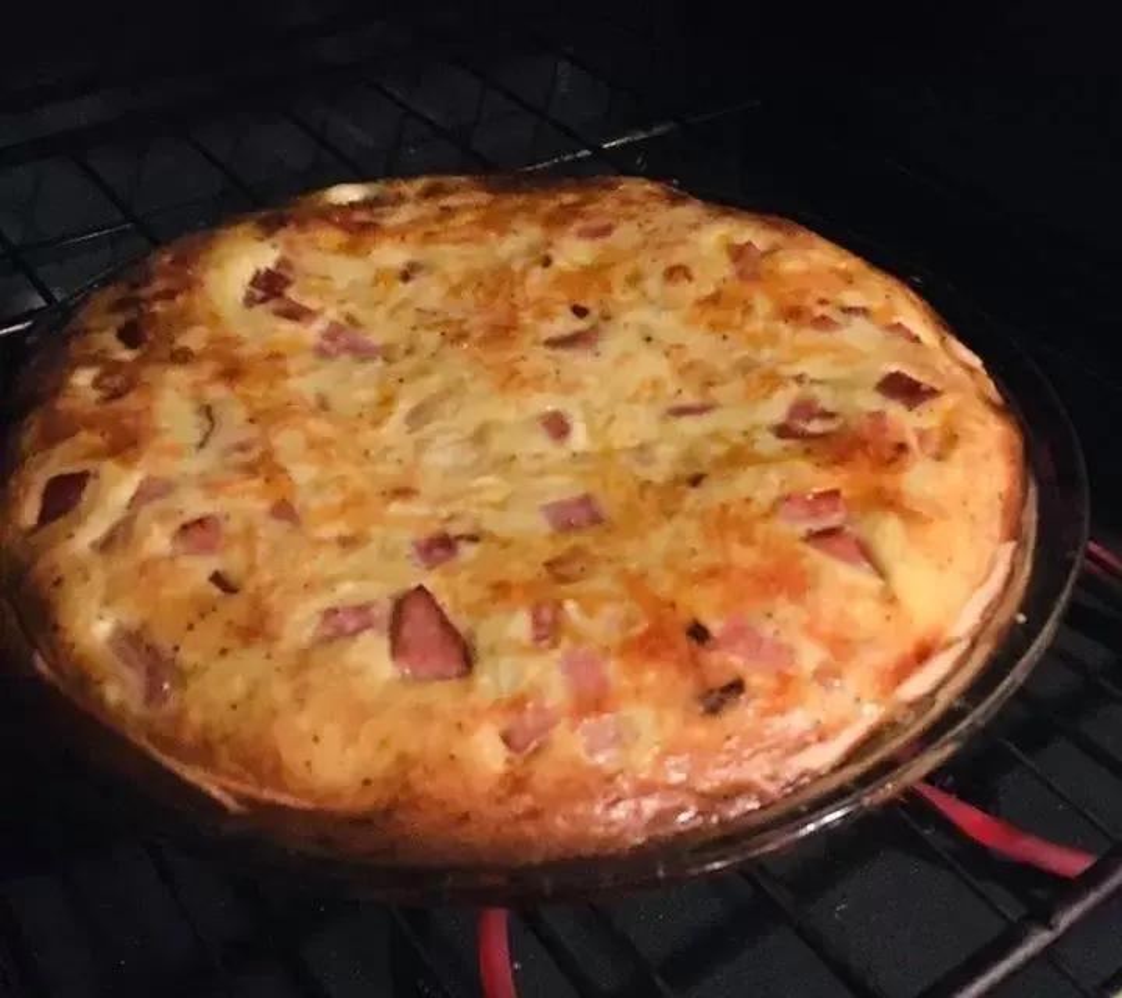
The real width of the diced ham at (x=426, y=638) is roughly 1.5 centimetres.
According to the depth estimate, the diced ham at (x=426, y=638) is 51.3 centimetres from the camera.
